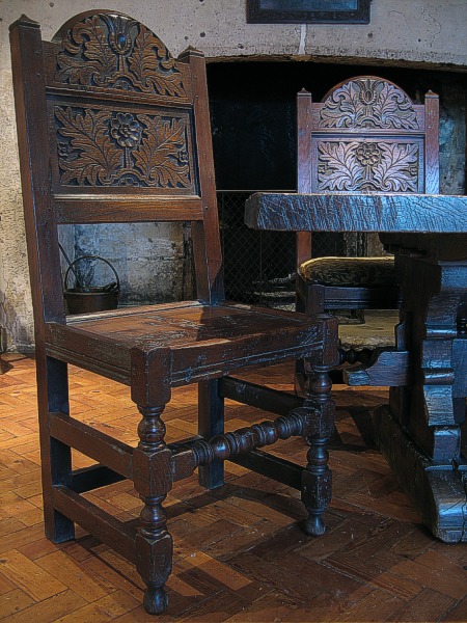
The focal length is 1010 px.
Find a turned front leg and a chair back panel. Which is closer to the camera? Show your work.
Turned front leg: pixel (153, 472), depth ~ 184.8 cm
Chair back panel: pixel (112, 137), depth ~ 221.9 cm
Compare the depths: 184.8 < 221.9
Answer: turned front leg
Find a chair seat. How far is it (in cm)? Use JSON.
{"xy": [183, 339], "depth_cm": 197.8}
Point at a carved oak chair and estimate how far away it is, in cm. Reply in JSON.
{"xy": [147, 173], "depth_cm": 228.4}
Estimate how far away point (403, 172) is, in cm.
315.5
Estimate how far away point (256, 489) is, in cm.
244.2
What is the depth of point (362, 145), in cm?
313.8
